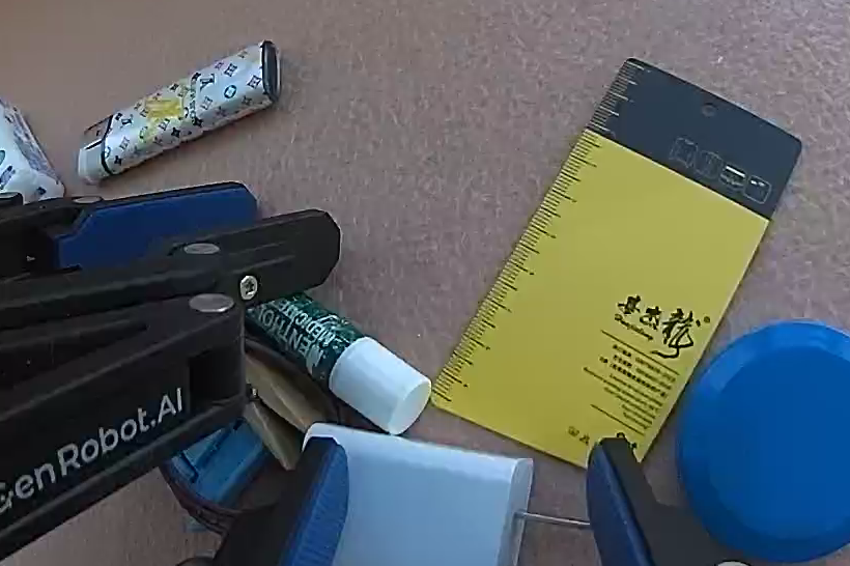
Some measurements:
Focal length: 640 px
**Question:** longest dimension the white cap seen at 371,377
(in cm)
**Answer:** 2.1 centimeters.

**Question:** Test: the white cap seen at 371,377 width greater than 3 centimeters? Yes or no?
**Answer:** No.

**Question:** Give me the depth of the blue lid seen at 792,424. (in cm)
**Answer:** 11.2 centimeters.

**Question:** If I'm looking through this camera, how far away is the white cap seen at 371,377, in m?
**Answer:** 0.131 meters.

